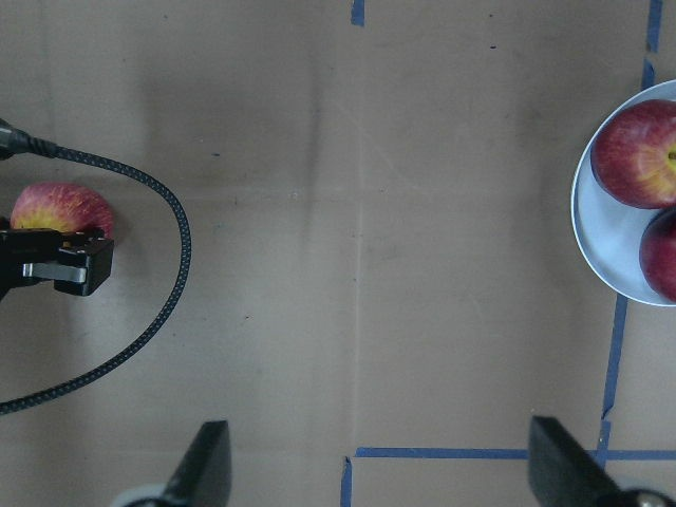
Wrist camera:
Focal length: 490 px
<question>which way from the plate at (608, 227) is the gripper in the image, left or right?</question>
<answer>Left</answer>
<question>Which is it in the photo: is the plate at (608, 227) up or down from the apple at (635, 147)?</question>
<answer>Down</answer>
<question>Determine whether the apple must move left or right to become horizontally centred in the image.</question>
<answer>Left</answer>
